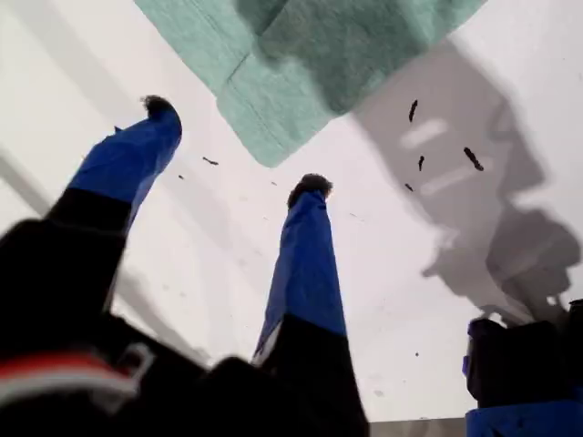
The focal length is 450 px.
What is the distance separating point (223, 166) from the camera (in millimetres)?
239

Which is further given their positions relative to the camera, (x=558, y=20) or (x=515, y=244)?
(x=515, y=244)

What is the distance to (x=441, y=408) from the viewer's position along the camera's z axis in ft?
1.022

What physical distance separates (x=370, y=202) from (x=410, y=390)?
0.161 metres

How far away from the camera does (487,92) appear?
16.9 cm

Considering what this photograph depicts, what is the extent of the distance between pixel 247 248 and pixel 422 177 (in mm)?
118

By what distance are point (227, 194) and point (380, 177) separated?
89 millimetres

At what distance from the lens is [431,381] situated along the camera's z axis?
0.295 m

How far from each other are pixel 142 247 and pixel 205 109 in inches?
5.22

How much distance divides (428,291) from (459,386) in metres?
0.087

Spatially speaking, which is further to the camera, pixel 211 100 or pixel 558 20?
pixel 211 100

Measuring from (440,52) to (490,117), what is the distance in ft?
0.108

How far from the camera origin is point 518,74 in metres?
0.162

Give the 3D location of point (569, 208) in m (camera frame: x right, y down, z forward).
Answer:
(0.118, -0.004, 0.189)

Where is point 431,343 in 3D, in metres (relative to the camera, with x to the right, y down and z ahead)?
(0.086, 0.076, 0.271)

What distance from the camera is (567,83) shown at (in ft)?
0.522

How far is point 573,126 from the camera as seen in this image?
0.168 metres

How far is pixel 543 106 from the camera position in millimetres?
166

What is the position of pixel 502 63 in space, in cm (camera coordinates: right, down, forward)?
(7.6, -5.6, 16.1)

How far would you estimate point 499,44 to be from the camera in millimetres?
157

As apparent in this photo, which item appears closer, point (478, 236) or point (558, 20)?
point (558, 20)
